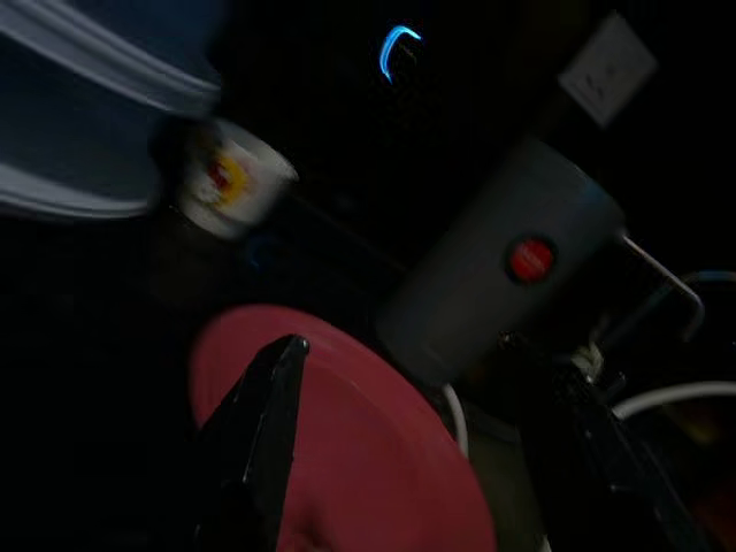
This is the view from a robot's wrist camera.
Is the spot at (24, 171) or the spot at (584, 63) the nearer one?
=> spot at (24, 171)
Is the spot at (219, 359) or the spot at (280, 498) the nearer one?
=> spot at (280, 498)
Is the spot at (309, 515) or the spot at (478, 507) the nearer one?
=> spot at (309, 515)
Camera distance of the spot at (289, 401)? (Unit: millimetres) No need to be exact.
=> 91
